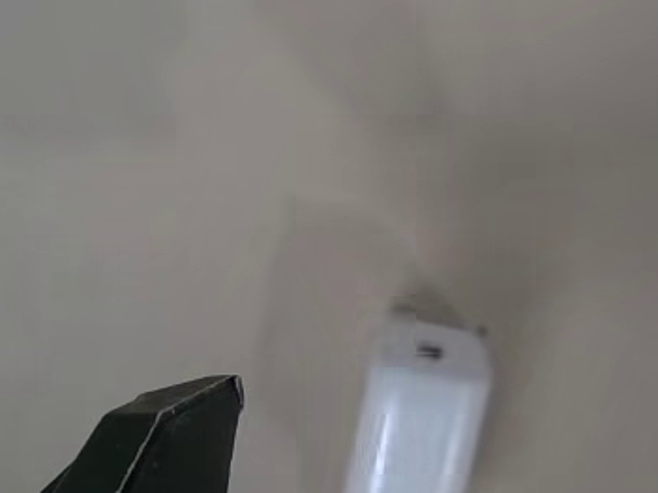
Compared with the point at [390, 164], is the charger at [411, 478] closer to the camera? (Y/N)
Y
Give me the depth of the point at [220, 475]. Answer in metres.
About 0.094 meters
Answer this for the image: the point at [390, 387] closer to the camera than the point at [92, 477]? (Y/N)
N
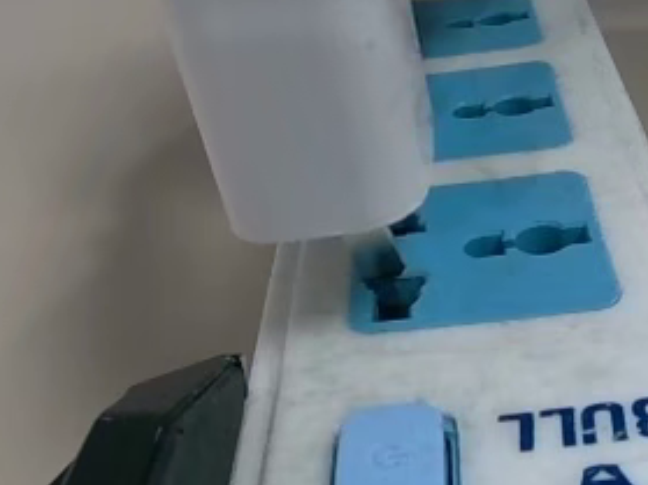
Compared with the blue socket at [481, 251], is the point at [180, 330] closer to the camera? (Y/N)
N
Give me the depth of the point at [588, 479]. Answer in metres.
About 0.085 meters
Answer this for the image: the point at [570, 309] closer to the camera than the point at [437, 121]? (Y/N)
Y
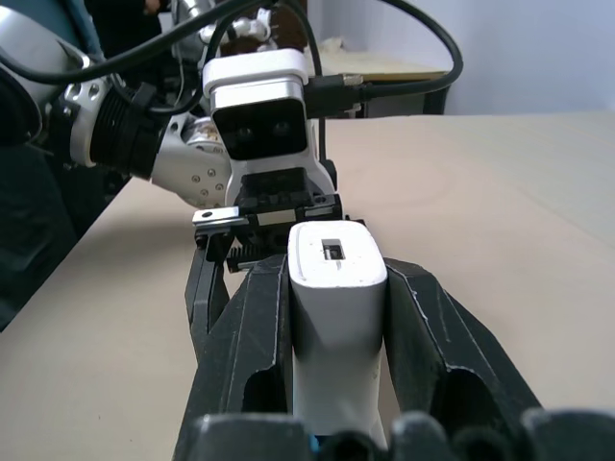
Compared with the point at [305, 283], is the point at [115, 133] closer to the camera? (Y/N)
N
Give me the depth of the point at [122, 124]. Answer in metres.
About 0.251 meters
Answer this for the image: the charger at [336, 316] closer to the camera than the point at [314, 200]? (Y/N)
Y
